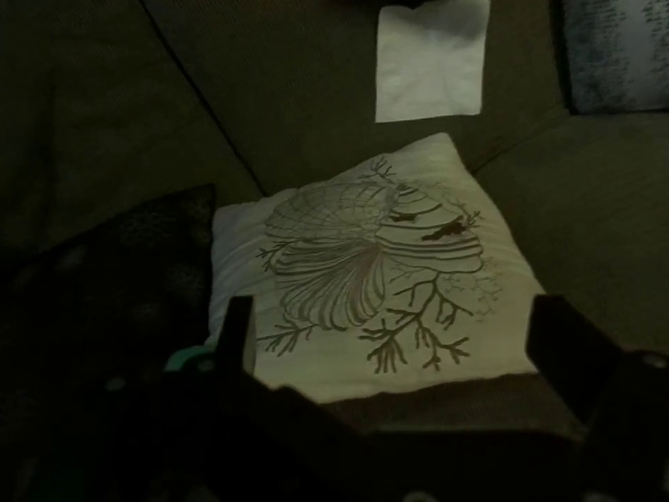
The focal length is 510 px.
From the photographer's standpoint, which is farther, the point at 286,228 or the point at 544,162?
the point at 544,162

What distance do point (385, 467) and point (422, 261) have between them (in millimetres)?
514

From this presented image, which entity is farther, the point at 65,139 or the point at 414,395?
the point at 65,139

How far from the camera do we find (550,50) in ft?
2.576

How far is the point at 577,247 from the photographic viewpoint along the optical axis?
0.713 m

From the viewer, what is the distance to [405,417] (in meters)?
0.597

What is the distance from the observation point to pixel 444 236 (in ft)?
1.990

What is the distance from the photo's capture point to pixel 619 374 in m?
0.115

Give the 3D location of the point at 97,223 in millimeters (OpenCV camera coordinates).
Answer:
(-385, -45, 806)

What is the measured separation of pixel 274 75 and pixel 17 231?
47.5cm

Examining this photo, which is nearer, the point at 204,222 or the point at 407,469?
the point at 407,469

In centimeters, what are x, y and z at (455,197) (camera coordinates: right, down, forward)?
(15.3, -6.8, 66.7)

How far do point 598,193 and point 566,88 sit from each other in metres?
0.189

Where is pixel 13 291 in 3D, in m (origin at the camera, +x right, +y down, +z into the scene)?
(-0.478, 0.060, 0.730)

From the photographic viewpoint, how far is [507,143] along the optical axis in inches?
33.07

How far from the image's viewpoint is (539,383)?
0.564 m

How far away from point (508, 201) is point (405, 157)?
0.176m

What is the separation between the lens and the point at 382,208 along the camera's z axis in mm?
657

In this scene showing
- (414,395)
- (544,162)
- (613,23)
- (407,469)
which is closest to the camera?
(407,469)

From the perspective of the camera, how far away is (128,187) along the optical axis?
792mm

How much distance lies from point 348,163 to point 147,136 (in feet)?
1.023

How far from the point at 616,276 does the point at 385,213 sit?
0.302m

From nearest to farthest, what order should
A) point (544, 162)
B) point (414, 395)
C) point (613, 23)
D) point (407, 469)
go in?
point (407, 469) < point (414, 395) < point (613, 23) < point (544, 162)
